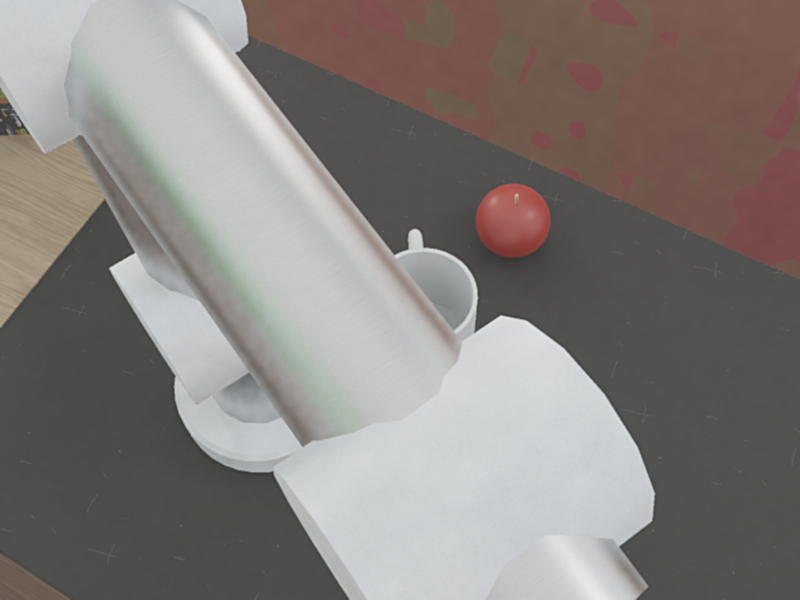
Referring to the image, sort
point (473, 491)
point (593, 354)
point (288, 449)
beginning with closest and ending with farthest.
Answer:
1. point (473, 491)
2. point (288, 449)
3. point (593, 354)

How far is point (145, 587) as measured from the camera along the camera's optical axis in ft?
2.400

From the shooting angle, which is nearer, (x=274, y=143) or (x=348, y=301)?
(x=348, y=301)

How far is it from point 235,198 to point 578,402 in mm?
161

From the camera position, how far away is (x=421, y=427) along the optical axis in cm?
36.3

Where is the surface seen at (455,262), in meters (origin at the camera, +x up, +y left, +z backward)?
(0.029, -0.043, -0.756)

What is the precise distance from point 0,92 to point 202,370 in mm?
435

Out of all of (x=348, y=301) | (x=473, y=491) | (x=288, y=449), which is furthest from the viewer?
(x=288, y=449)

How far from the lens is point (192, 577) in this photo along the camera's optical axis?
73.4cm

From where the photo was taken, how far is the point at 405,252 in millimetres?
760

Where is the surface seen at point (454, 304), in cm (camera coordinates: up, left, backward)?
(-0.4, -4.6, -81.6)

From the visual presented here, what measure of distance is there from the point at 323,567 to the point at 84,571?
0.601 ft

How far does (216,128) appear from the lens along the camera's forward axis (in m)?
0.411

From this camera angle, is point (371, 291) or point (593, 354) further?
point (593, 354)

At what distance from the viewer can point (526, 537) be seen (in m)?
0.351

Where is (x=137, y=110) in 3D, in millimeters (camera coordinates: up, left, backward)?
(82, 113, -417)

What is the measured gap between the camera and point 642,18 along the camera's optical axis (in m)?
1.118

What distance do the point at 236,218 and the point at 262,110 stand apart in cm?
5.8

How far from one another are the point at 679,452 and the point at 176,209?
507 mm

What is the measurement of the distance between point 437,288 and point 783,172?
60.8 cm

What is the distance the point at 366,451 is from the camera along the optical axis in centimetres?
36.1

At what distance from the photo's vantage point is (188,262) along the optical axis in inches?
16.22
